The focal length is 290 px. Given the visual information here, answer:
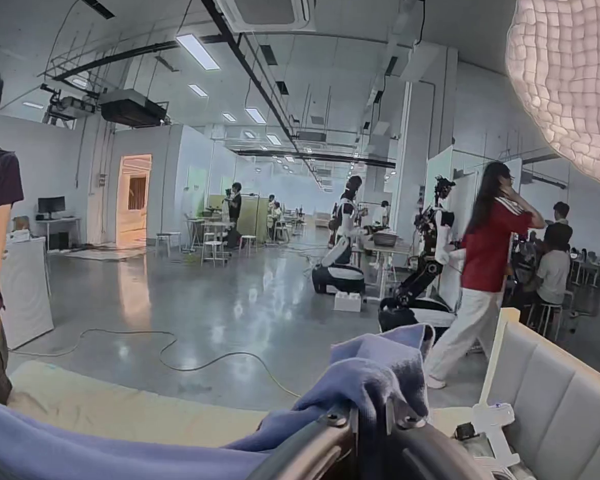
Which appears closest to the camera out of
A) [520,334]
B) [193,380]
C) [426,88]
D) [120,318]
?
[520,334]

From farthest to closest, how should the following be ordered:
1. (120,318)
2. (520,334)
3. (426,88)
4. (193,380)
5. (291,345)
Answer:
1. (426,88)
2. (120,318)
3. (291,345)
4. (193,380)
5. (520,334)

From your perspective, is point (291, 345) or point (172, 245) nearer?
point (291, 345)

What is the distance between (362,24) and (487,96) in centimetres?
329.9

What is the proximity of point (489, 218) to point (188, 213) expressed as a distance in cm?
667.4

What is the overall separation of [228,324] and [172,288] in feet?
5.111

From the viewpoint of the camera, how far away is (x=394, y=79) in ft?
18.825

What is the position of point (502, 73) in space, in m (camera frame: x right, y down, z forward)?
(4.213, -4.015, 4.844)

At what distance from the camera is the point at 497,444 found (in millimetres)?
514

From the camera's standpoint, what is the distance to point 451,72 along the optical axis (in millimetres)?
4930

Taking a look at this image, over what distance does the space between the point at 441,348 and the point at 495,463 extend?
4.270ft

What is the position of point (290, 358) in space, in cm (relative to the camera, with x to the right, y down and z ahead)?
(-10.0, 90.2, 214.8)

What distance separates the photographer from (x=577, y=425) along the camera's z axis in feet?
1.104

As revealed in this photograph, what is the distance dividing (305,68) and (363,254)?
4.912 meters

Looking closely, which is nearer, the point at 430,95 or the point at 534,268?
the point at 534,268

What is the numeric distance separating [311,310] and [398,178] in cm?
345.5

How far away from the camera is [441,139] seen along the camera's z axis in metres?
5.169

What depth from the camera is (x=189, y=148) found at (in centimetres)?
676.2

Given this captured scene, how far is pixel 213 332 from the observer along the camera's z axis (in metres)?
2.545

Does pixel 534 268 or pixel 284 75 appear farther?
pixel 284 75

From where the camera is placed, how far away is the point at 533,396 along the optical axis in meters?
0.515

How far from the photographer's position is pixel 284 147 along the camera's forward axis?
7.270m

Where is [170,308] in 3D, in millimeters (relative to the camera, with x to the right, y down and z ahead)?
(-1493, 707, 3082)
